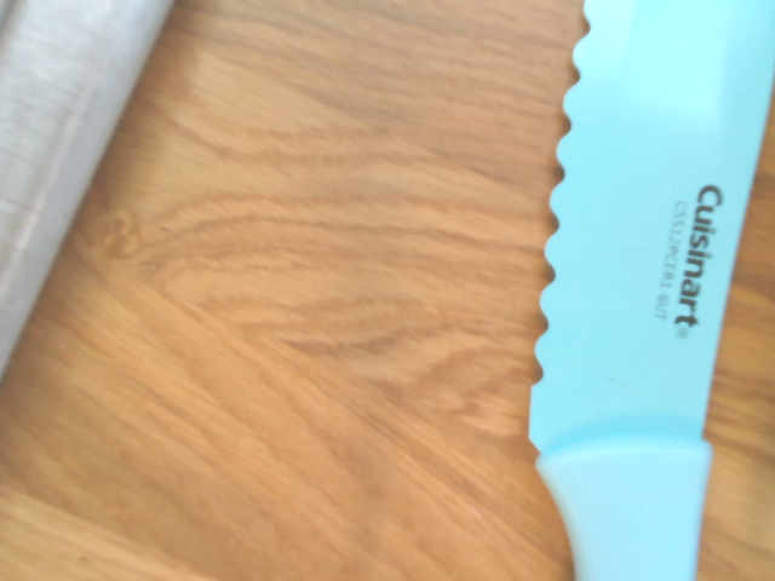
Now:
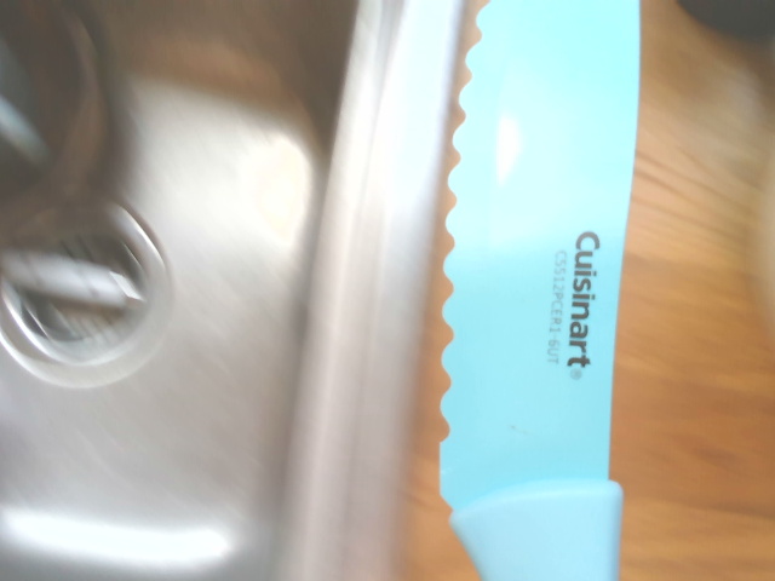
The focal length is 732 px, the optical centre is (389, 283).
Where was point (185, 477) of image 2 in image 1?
out of view
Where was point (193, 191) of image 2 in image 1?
out of view
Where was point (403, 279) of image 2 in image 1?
out of view
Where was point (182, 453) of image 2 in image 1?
out of view
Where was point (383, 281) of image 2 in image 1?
out of view
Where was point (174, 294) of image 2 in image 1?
out of view
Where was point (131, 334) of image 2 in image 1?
out of view
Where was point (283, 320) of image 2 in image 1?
out of view
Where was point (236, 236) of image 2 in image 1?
out of view
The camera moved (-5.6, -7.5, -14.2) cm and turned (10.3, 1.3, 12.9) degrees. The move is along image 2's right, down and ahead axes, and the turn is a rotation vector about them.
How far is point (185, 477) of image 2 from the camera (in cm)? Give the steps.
In image 1: out of view, so can't triangulate
Estimated depth ≈ 43.2 cm
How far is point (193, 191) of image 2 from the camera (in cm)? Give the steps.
In image 1: out of view, so can't triangulate
Estimated depth ≈ 45.7 cm
